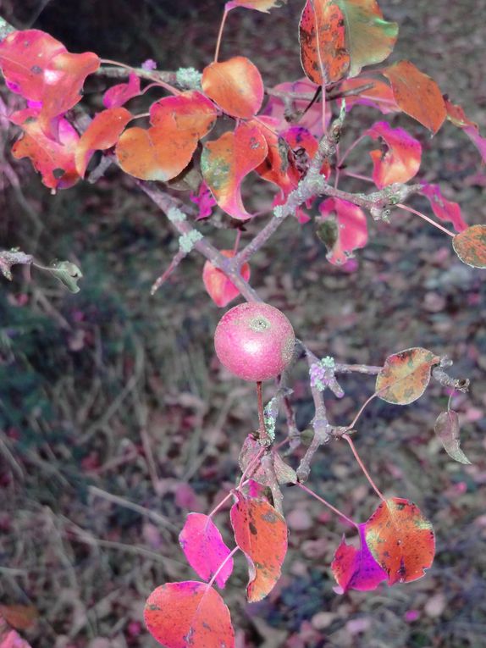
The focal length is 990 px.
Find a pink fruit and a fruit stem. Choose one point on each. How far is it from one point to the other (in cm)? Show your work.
Pink fruit: at (254, 341), depth ~ 45.7 cm
Fruit stem: at (262, 418), depth ~ 44.1 cm
Offset in the image plane ~ 3.4 cm
Depth offset = 45.7 - 44.1 = 1.6 cm
Distance = sqrt(offset in the image plane**2 + depth offset**2) = sqrt(3.4**2 + 1.6**2) = 3.8 cm
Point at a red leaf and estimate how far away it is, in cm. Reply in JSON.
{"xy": [260, 543], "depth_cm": 42.7}
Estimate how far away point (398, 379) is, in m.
0.486
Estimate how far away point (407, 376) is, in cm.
48.3
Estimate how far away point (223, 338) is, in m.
0.466
